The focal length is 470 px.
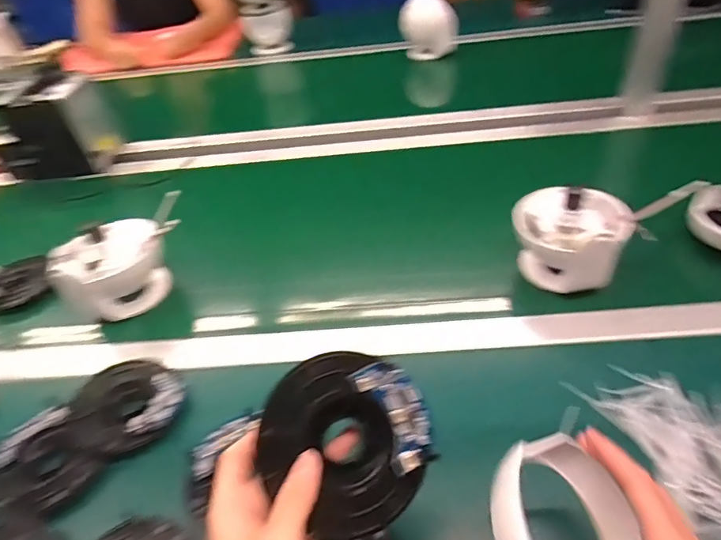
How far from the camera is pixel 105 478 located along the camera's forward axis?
1.471ft

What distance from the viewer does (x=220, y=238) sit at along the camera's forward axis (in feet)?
3.693

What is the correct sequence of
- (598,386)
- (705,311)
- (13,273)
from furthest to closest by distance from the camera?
1. (13,273)
2. (705,311)
3. (598,386)

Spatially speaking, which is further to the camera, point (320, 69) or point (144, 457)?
point (320, 69)

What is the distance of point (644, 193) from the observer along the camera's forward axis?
98.0cm

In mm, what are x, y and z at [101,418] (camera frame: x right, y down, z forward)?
(-248, 143, 471)

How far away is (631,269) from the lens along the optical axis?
24.90 inches

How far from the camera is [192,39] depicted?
1.483m

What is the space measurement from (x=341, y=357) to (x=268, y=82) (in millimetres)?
1324

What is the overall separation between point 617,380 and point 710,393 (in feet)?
0.266

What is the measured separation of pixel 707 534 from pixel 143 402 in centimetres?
50.1

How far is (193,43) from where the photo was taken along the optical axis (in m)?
1.478

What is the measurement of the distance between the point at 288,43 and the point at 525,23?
69.5 cm

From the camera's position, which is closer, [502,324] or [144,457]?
[144,457]

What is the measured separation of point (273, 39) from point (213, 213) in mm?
560

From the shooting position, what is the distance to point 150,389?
19.48 inches

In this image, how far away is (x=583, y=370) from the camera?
455mm

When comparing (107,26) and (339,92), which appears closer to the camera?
(339,92)

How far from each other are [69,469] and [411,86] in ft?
3.644

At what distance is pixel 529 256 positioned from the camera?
555 mm

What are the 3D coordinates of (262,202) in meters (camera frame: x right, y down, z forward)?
(-0.225, -0.156, 1.106)

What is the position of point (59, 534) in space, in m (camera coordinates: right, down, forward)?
(-0.252, 0.221, 0.416)

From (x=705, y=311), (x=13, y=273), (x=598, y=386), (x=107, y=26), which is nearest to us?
(x=598, y=386)
